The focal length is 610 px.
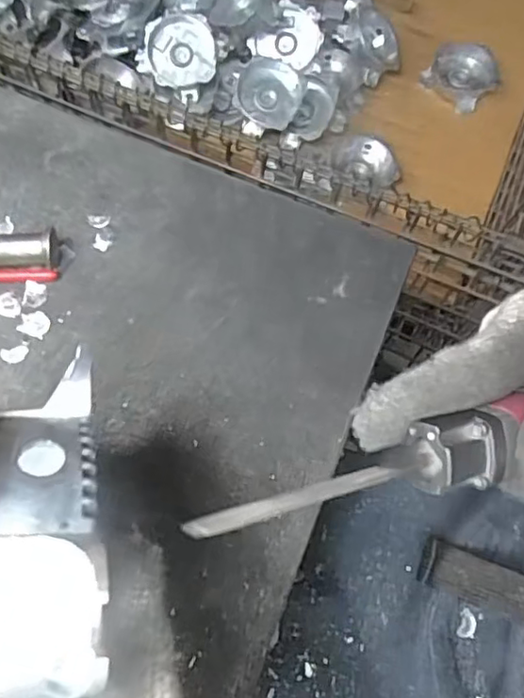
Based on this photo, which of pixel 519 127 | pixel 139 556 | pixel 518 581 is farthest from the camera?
pixel 519 127

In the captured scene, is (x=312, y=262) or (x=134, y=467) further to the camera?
(x=312, y=262)

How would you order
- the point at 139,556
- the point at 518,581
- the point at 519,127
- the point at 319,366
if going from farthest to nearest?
the point at 519,127 > the point at 319,366 > the point at 518,581 > the point at 139,556

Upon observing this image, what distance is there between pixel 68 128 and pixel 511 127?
42.40 inches

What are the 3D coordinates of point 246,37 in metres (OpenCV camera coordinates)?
(-0.031, -0.611, 1.147)

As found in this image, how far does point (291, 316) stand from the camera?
0.379 m

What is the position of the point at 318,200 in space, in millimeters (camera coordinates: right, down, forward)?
(71, -192, 767)

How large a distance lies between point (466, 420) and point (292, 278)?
7.15 inches

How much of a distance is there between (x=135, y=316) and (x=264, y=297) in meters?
0.082

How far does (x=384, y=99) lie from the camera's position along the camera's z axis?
122.6 centimetres

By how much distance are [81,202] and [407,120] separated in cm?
98.4

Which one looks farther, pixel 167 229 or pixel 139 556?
pixel 167 229

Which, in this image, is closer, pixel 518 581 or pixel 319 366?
pixel 518 581

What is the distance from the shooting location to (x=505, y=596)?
0.324 meters

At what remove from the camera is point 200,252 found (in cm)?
39.1

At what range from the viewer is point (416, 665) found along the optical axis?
13.42 inches

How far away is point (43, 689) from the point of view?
173 millimetres

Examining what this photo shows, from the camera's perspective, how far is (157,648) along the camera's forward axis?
18.9 centimetres

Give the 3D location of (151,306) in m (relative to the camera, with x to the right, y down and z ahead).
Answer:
(-0.070, -0.028, 0.380)

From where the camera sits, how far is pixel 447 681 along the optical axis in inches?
13.48

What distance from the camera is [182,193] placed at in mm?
405

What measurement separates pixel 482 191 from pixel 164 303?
40.23 inches

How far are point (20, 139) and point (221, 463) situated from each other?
10.45 inches
